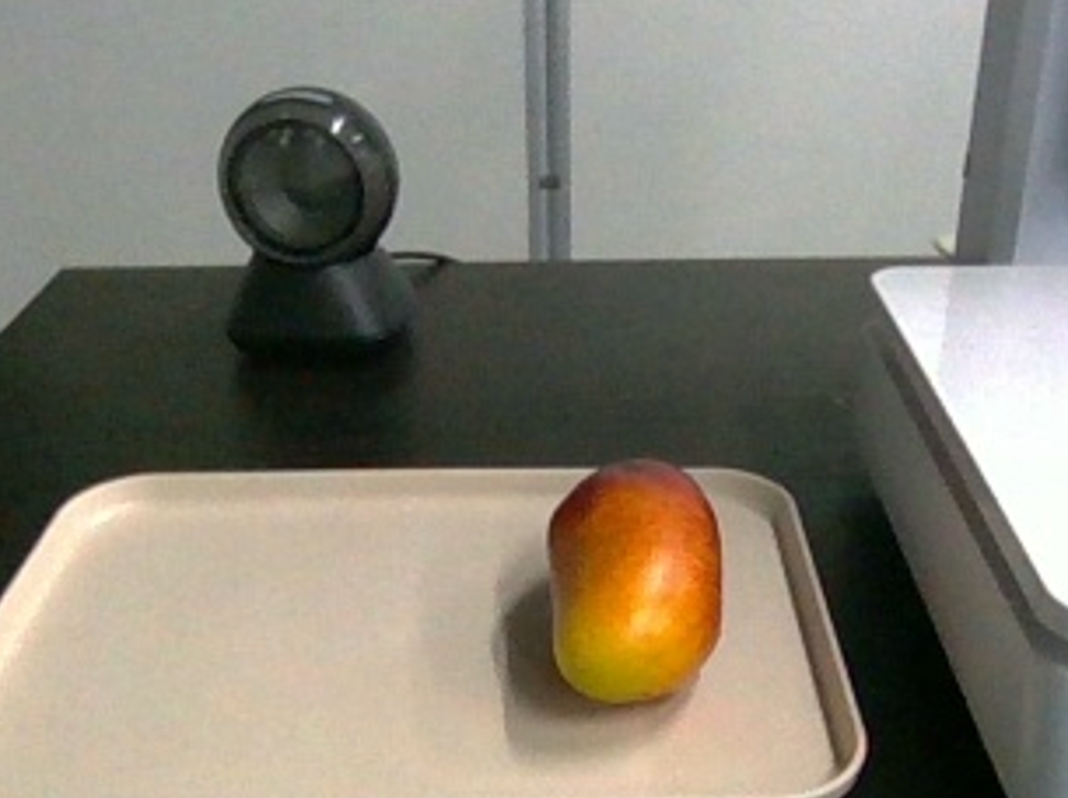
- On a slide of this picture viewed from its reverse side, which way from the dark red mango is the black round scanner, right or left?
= right
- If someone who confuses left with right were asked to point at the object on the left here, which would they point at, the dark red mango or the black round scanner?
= the dark red mango
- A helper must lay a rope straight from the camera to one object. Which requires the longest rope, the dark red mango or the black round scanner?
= the black round scanner
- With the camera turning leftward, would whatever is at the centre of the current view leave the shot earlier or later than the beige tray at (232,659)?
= earlier
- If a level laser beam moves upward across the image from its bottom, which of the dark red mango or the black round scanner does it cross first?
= the dark red mango
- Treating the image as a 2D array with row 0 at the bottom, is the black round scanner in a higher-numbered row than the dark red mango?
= yes
